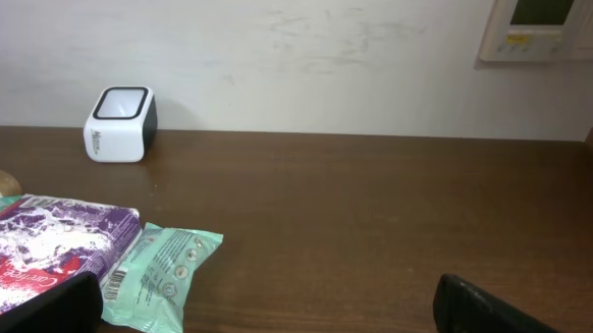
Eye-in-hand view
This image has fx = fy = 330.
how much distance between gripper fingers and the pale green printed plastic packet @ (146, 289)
Distance is 7.6 in.
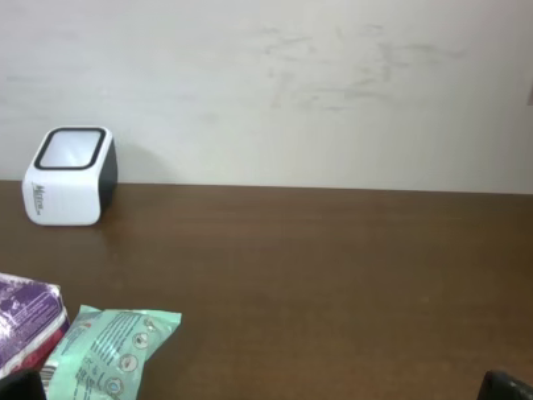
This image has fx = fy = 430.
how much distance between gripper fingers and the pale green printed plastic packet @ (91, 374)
Distance is 7.9 in.
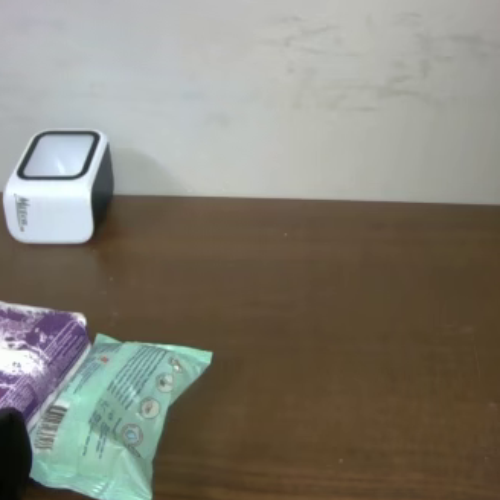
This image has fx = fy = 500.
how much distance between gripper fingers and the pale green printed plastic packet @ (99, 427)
Distance is 7.7 in.
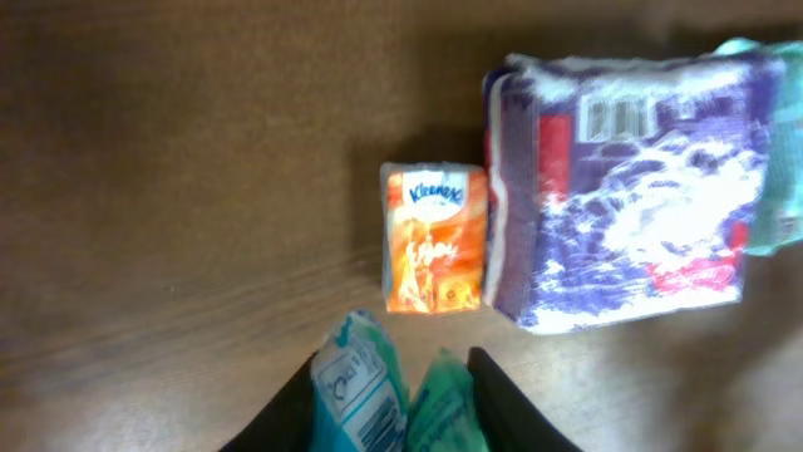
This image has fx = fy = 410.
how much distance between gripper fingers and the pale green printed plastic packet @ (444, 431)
Distance is 0.9 in.
